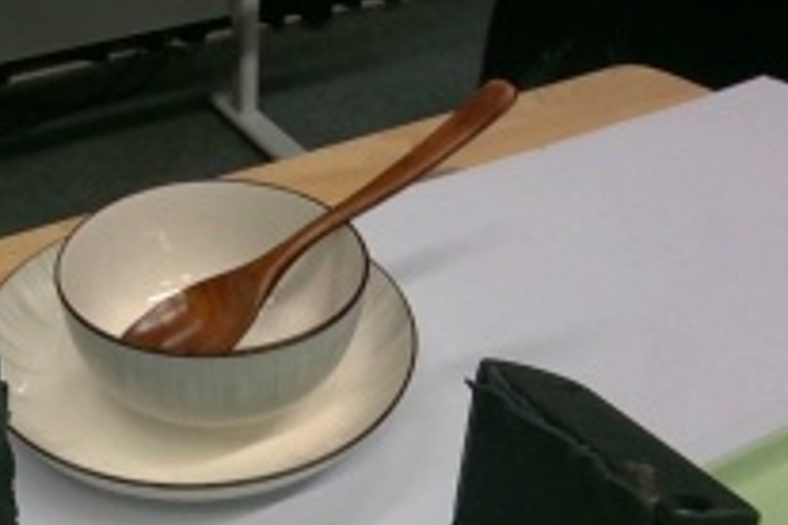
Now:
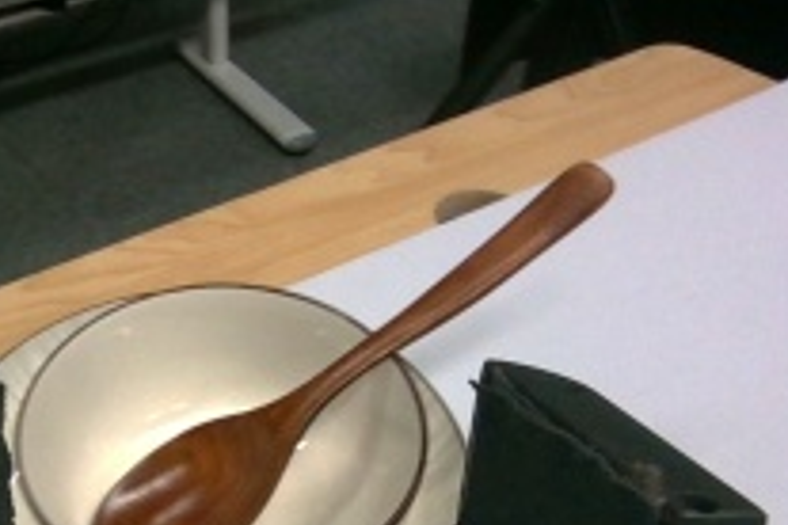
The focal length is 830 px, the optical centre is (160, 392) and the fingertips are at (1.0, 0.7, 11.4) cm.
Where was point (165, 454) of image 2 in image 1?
[172, 301]
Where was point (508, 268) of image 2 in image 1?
[440, 156]
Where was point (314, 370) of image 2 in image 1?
[286, 235]
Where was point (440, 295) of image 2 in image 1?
[386, 180]
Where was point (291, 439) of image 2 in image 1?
[268, 284]
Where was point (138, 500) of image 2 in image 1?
[154, 327]
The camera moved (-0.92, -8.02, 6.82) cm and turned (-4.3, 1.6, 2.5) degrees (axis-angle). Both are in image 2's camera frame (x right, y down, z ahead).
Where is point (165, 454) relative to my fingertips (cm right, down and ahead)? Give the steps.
In image 1: (172, 301)
Lens distortion: small
With the camera's turn undone = (172, 301) rotated by (4.3, -1.6, -2.5) degrees = (143, 237)
Parallax in y = 237 − 454 = -217 px
Pixels from centre = 237 − 392 = -155 px
Depth = (focal length × move down − pixels from centre × move ahead) / parallax = (830 × (-8.02) − (-155) × 6.82) / (-217) = (-6656.6 − (-1057.1)) / (-217) = -5599.5 / (-217) = 25.8 cm
Right of the camera = (x − centre x) × depth / focal length = (165 − 160) × 25.8 / 830 = 0.2 cm
Down from the camera = (y − centre y) × depth / focal length = (454 − 392) × 25.8 / 830 = 1.9 cm
From the fingertips = (right, down, depth) − fingertips = (0.2, 1.9, 25.8) − (1.0, 0.7, 11.4) = (-0.8, 1.2, 14.4) cm
Between the fingers? no
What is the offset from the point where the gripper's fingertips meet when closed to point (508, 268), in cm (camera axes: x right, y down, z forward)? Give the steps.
In image 1: (440, 156)
Lens distortion: small
With the camera's turn undone = (440, 156) rotated by (4.3, -1.6, -2.5) degrees = (409, 78)
Parallax in y = 78 − 268 = -190 px
Pixels from centre = 78 − 392 = -314 px
Depth = (focal length × move down − pixels from centre × move ahead) / parallax = (830 × (-8.02) − (-314) × 6.82) / (-190) = (-6656.6 − (-2141.48)) / (-190) = -4515.12 / (-190) = 23.8 cm
Right of the camera = (x − centre x) × depth / focal length = (508 − 160) × 23.8 / 830 = 10.0 cm
Down from the camera = (y − centre y) × depth / focal length = (268 − 392) × 23.8 / 830 = -3.6 cm
From the fingertips = (right, down, depth) − fingertips = (10.0, -3.6, 23.8) − (1.0, 0.7, 11.4) = (9.0, -4.3, 12.4) cm
Between the fingers? no
